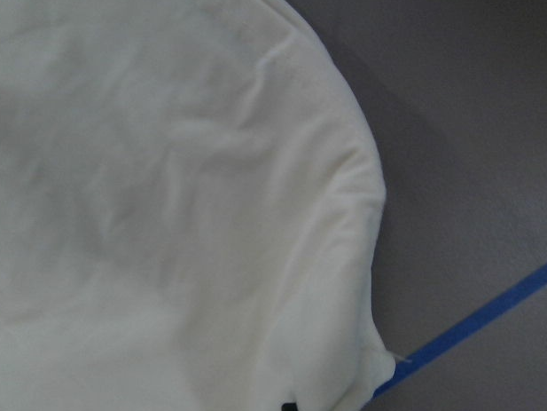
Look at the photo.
Between the surface at (208, 35) and the surface at (347, 358), the one lying at greater depth is the surface at (208, 35).
Looking through the camera, the surface at (355, 257) is about 7.7 in away.
Ranking the surface at (94, 313) and the surface at (355, 330) by depth, the farther comes out as the surface at (94, 313).
The surface at (355, 330) and the surface at (347, 358) sit about 0.5 in from each other.
The estimated distance from the surface at (378, 24) to the surface at (355, 257) is 4.4 in.
Along the camera's viewing axis, the surface at (247, 181) is 8.5 in out.
The surface at (247, 181) and the surface at (208, 35) sit about 2.9 in from each other.
The surface at (378, 24) is at a depth of 7.7 in.
